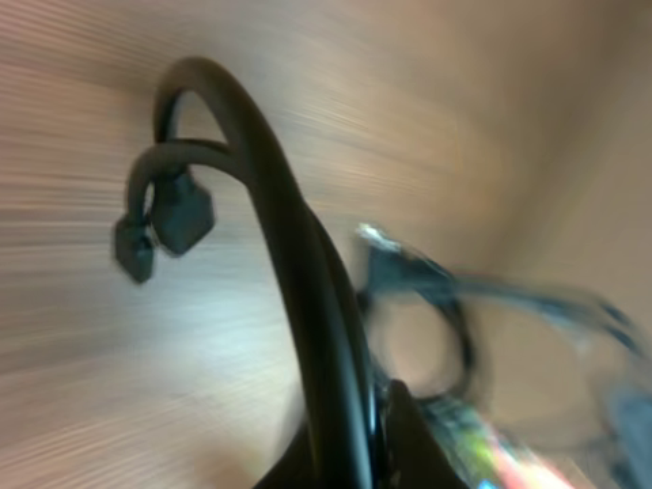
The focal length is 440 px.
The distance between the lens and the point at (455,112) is 0.311 metres.
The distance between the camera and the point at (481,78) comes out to 0.312 metres.
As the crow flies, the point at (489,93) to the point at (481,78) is 0.021 metres.
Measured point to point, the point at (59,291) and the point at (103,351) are 0.044 metres apart.
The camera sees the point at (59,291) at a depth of 0.192 metres.
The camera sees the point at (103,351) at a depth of 0.222 metres.
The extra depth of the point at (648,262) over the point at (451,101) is 0.377 metres.
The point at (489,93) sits 0.328 metres from the camera.
